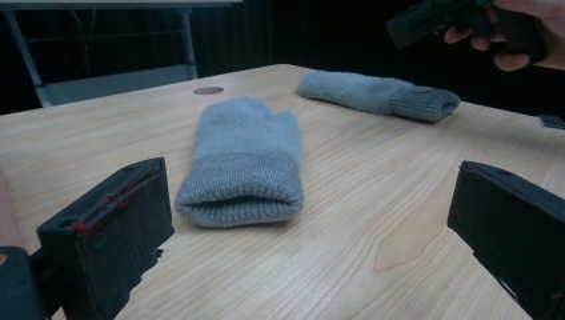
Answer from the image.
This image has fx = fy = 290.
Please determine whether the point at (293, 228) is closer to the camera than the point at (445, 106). Yes.
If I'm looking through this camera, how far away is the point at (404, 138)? ~12.8 in.
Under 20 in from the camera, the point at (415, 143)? Yes.
